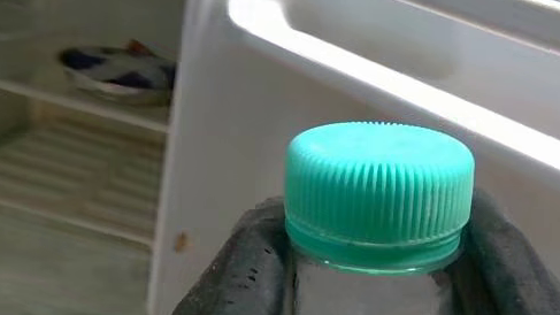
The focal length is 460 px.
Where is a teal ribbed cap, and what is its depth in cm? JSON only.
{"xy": [378, 193], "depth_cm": 6.5}
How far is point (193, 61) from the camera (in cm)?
26.2
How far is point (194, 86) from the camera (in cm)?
27.0
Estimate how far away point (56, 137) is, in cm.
80.6
